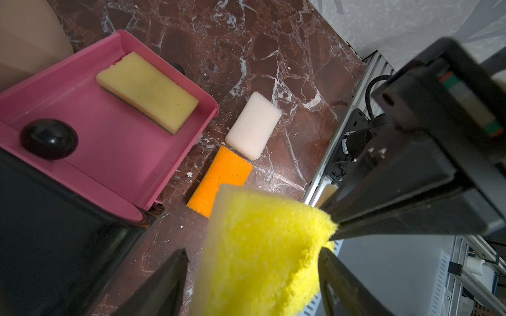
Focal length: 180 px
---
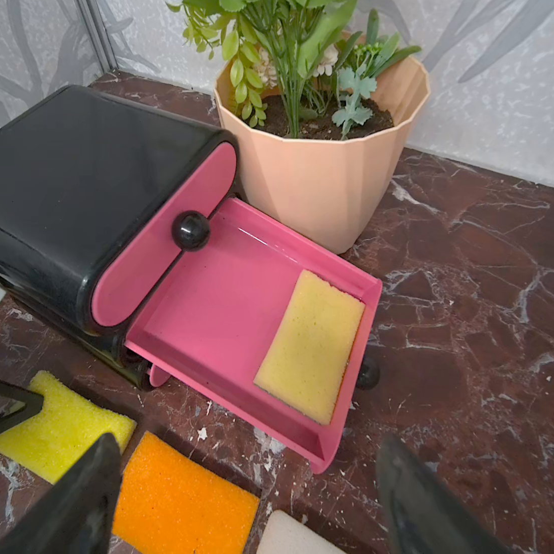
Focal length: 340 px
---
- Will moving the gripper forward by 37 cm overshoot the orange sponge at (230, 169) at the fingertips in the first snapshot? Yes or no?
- yes
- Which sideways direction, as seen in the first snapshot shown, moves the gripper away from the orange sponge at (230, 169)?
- right
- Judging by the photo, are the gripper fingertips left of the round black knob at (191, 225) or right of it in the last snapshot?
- right
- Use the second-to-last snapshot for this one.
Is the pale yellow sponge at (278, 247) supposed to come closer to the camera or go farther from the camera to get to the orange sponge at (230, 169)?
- farther
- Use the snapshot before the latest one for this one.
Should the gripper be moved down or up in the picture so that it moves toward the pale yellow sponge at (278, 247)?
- up
